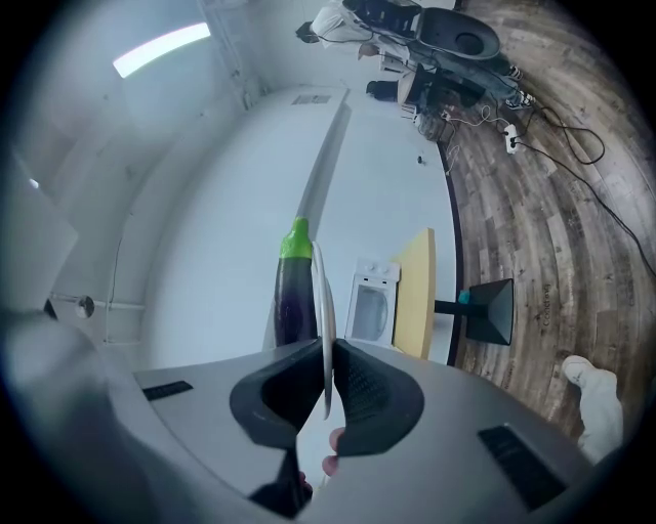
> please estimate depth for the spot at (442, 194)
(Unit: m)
1.33 m
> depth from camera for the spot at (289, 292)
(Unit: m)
0.13 m
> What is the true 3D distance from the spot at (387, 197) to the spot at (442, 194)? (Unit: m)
0.63 m
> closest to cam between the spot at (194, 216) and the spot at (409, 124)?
the spot at (194, 216)
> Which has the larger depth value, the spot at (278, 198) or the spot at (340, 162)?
the spot at (340, 162)
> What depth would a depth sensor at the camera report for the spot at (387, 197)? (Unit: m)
1.33 m
